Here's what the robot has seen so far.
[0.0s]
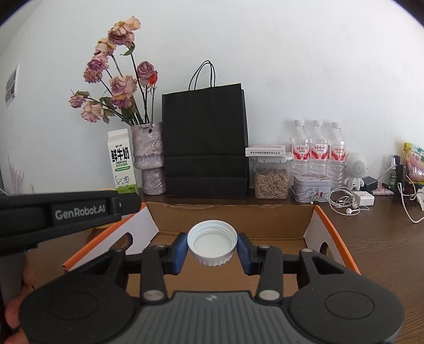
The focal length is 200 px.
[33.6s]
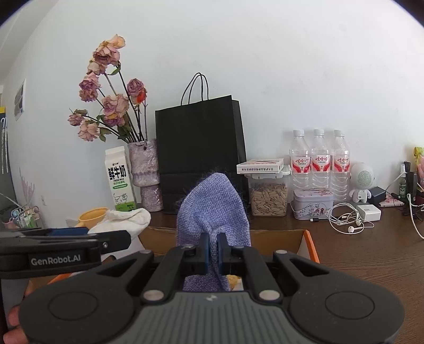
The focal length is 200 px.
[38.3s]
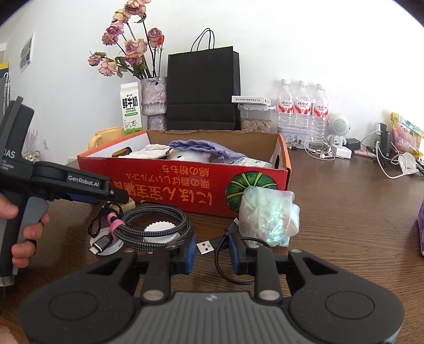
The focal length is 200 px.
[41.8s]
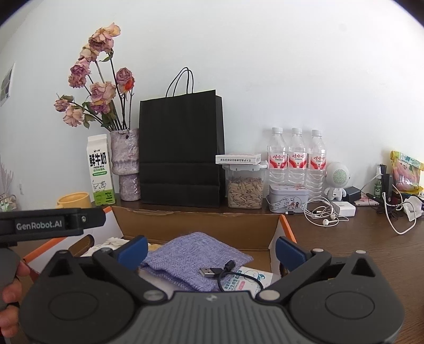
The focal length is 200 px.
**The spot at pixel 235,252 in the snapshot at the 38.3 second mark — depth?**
Its depth is about 10.0 cm.

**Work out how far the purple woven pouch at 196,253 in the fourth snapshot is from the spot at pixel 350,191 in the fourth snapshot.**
roughly 55.6 cm

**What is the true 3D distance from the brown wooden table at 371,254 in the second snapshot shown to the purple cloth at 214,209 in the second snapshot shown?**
Approximately 33.3 cm.

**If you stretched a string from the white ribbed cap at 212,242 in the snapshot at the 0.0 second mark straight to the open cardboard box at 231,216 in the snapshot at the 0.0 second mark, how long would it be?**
That's roughly 21.4 cm.

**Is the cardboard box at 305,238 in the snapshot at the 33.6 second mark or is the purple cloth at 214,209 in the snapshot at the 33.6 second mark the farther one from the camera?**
The cardboard box is further.

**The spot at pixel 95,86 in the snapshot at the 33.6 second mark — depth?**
That's 44.0 cm.

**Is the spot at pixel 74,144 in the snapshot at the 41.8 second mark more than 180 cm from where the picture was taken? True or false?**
False.

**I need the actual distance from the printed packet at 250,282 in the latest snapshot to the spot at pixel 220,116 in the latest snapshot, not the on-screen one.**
Close to 44.3 cm.

